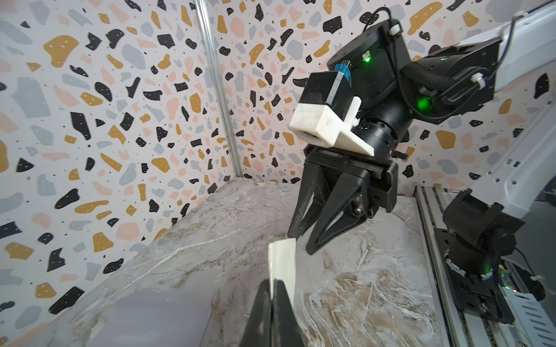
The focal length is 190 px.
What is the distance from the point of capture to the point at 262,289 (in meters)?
0.086

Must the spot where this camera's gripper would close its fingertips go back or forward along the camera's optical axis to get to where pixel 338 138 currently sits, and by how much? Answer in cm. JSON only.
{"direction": "forward", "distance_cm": 7.9}

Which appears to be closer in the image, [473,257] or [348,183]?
[348,183]

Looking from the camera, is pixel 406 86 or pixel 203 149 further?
pixel 203 149

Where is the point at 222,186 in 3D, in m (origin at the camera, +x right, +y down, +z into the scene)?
(-0.225, 0.013, 0.852)

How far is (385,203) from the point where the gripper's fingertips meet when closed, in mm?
161

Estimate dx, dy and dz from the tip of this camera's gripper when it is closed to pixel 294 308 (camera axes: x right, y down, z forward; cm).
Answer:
(4.1, 17.4, 27.7)

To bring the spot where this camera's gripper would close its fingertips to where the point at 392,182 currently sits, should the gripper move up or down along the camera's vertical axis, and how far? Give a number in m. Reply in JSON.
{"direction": "up", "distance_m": 0.051}

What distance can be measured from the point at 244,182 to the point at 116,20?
1.946 ft

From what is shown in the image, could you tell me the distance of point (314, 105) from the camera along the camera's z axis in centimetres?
13.9

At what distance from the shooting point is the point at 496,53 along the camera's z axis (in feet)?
0.646

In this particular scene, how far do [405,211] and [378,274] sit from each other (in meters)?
0.244

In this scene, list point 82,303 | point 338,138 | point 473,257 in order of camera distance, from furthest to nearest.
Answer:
point 82,303, point 473,257, point 338,138

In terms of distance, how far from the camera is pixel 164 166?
2.086 feet

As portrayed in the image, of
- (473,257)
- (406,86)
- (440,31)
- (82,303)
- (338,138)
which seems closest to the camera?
(338,138)

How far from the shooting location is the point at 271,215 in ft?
2.060

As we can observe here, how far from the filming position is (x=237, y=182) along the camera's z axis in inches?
33.94

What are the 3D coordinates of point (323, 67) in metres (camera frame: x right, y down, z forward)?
(0.164, -0.355, 0.638)

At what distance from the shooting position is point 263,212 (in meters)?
0.645

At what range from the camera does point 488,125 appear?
1.724 ft

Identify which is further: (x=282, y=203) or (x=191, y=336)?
(x=282, y=203)

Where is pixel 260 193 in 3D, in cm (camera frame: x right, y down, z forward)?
(-5.4, 3.9, 75.1)

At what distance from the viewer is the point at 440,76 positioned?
20.0cm

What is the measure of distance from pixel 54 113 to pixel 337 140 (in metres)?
0.583

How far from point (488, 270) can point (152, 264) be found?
0.738 m

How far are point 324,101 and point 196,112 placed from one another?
703mm

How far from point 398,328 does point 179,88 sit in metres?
0.816
